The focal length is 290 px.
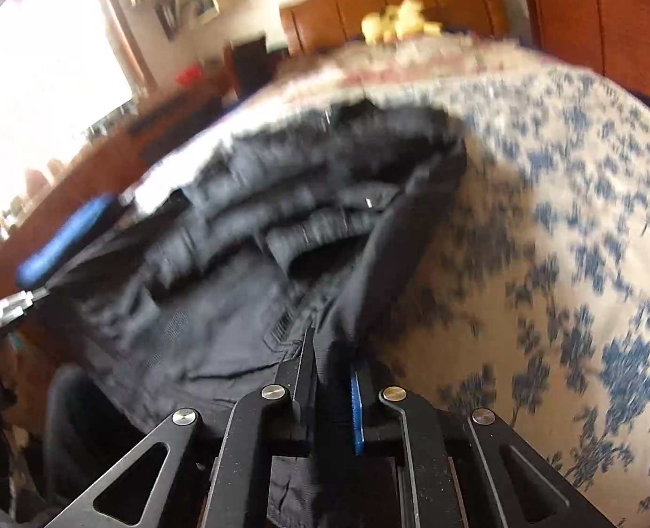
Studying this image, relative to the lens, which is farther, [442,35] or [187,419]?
[442,35]

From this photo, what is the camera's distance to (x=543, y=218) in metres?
0.231

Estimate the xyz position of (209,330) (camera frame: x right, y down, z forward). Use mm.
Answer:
(-106, 61, 246)

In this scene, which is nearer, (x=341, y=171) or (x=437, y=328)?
(x=437, y=328)

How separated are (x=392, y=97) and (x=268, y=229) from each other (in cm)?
53.5

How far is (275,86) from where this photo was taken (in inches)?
50.67

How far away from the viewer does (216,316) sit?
0.838ft

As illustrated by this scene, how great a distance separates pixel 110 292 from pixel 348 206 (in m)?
0.352

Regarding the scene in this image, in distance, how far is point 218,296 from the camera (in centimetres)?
27.3

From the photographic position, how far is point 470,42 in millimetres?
989

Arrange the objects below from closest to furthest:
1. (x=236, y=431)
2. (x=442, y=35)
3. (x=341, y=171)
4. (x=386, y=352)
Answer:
(x=236, y=431), (x=386, y=352), (x=341, y=171), (x=442, y=35)

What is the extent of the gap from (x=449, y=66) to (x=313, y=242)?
0.941 metres

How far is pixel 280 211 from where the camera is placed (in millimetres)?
320

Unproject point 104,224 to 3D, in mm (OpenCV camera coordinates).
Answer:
(-564, -100, 578)

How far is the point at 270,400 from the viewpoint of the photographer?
0.243ft

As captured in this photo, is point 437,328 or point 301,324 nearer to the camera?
point 437,328

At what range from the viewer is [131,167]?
117.5 centimetres

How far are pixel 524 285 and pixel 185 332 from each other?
29.9cm

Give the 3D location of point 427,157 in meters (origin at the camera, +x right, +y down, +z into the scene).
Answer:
(0.125, -0.131, 0.323)

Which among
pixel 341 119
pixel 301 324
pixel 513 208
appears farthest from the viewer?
pixel 341 119

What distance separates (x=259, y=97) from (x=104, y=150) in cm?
81.0

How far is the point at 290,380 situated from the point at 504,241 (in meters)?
0.230

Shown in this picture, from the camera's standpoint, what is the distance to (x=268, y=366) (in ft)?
0.673
